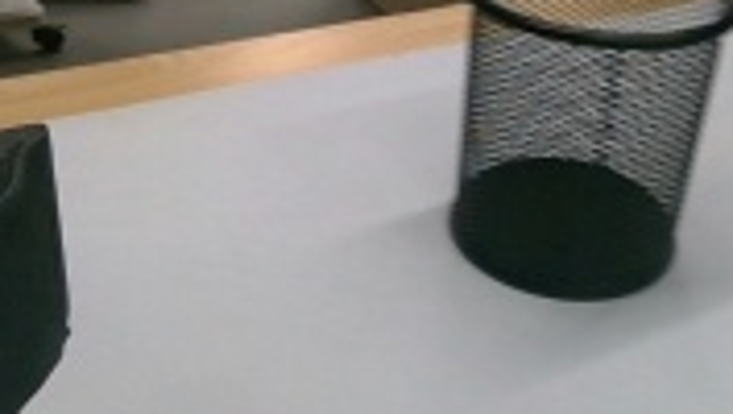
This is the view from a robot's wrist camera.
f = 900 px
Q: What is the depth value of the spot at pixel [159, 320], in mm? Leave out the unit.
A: 291
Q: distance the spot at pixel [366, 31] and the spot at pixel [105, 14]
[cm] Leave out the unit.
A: 168.6
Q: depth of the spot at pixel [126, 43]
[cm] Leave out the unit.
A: 194.7
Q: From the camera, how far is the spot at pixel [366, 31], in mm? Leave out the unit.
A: 544
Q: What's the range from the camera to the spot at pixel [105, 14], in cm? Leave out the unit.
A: 207.7
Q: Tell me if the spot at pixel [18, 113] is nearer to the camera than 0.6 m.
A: yes
